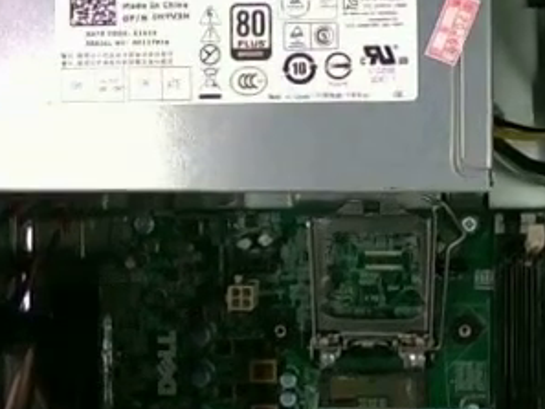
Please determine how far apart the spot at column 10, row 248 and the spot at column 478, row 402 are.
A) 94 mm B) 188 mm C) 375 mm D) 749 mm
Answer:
B
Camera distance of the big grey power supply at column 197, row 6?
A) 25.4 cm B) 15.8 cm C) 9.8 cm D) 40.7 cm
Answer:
B
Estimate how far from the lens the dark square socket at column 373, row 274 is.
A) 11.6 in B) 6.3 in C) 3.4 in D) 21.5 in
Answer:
A
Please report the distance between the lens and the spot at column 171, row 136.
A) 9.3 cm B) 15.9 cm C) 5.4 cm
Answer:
B
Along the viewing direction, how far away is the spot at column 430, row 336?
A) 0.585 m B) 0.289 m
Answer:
B
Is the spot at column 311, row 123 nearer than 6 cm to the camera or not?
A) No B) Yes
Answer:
A
